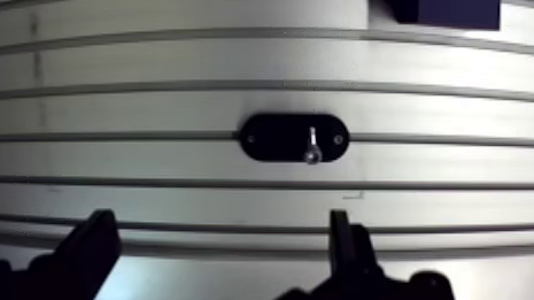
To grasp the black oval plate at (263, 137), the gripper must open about 4 cm.
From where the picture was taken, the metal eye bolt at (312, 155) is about 38 cm away.
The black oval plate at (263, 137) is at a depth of 42 cm.
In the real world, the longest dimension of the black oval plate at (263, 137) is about 11 cm.
